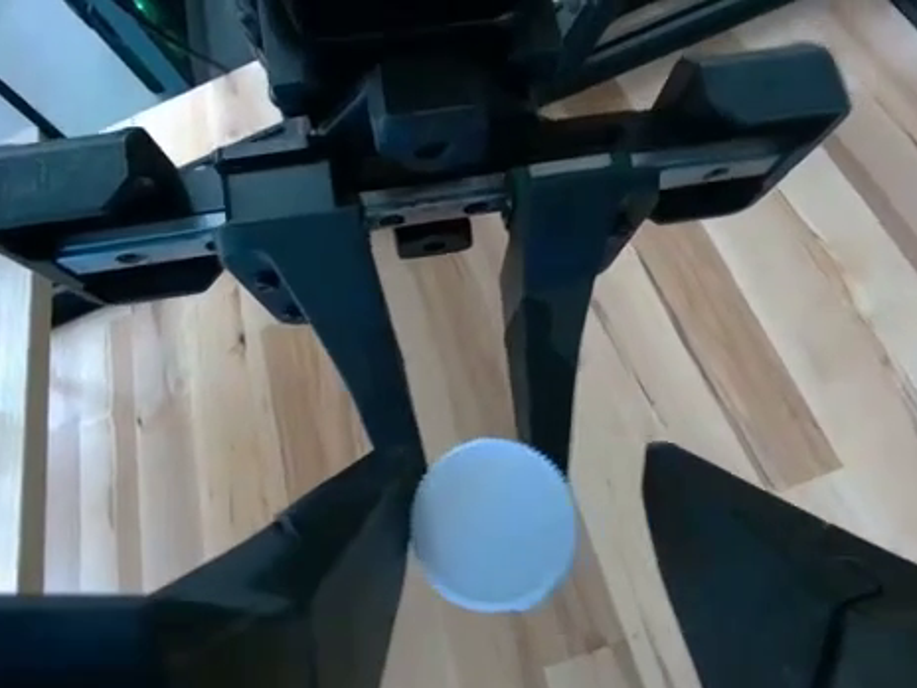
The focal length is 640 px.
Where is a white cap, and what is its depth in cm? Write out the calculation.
Location: (493, 507)
Endpoints: (494, 439), (494, 611)
Apparent size = 611 - 439 = 172 px
Actual size ~ 2.7 cm
Depth = focal length * actual size / apparent size = 640 * 2.7 / 172 = 10.0 cm
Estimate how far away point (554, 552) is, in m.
0.100
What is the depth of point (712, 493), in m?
0.085
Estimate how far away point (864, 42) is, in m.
0.417
